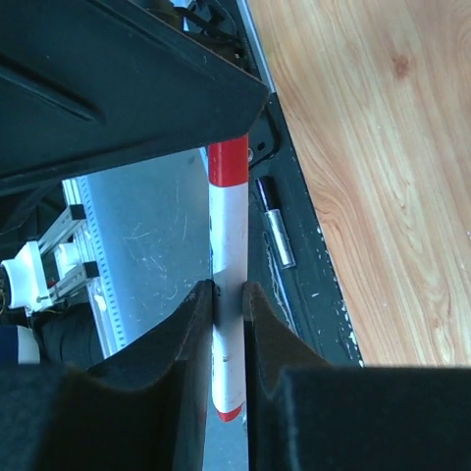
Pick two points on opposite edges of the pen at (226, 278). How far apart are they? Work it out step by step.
Physical size: about 1.1 cm
Endpoints: (212, 278), (246, 278)
Size in pixels = 246 - 212 = 34 px
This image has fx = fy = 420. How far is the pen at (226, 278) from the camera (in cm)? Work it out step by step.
Distance = focal length * physical size / size in pixels = 420 * 1.1 / 34 = 13.6 cm
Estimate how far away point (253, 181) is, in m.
0.425
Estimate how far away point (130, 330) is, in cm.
68.9
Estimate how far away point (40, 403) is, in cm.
3.2
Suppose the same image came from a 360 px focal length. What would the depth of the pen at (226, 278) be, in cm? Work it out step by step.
Distance = focal length * physical size / size in pixels = 360 * 1.1 / 34 = 11.6 cm
